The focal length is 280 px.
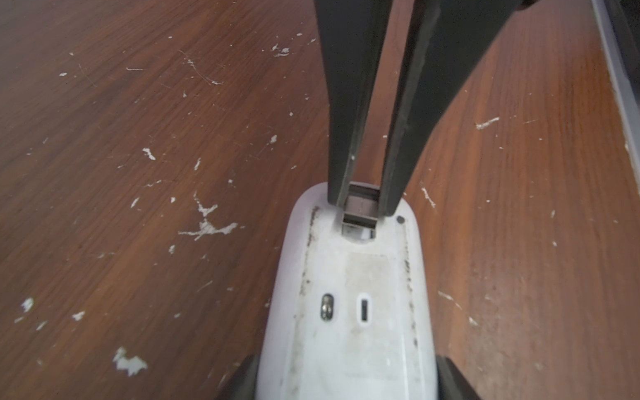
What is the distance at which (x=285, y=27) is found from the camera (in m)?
0.245

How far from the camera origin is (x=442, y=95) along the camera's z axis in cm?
6.9

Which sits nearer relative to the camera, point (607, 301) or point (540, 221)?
point (607, 301)

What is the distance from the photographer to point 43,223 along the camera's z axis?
0.158 metres

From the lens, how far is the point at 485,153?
155mm

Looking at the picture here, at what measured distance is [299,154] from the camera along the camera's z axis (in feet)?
0.548

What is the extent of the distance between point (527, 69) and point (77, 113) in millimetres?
314

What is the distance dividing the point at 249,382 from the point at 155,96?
7.55 inches

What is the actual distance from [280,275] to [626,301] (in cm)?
14.8

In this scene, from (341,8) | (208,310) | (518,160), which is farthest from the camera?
(518,160)

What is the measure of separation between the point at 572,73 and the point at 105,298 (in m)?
0.312

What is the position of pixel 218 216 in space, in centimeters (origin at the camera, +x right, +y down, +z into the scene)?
(-5.1, 0.8, 15.0)

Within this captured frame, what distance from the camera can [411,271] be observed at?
101mm

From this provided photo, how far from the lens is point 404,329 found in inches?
3.47

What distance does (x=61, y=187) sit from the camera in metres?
0.169

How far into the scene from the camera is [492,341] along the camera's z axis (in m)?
0.106

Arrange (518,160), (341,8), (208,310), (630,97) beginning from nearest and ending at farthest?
(341,8), (208,310), (518,160), (630,97)

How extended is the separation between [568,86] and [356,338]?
0.222 meters

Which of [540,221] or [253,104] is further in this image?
[253,104]

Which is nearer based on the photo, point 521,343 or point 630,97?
point 521,343

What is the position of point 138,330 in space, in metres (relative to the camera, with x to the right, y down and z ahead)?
(-0.076, 0.051, 0.125)

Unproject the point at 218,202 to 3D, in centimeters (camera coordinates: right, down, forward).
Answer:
(-5.3, 0.1, 15.5)

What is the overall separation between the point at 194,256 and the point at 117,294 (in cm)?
3.4
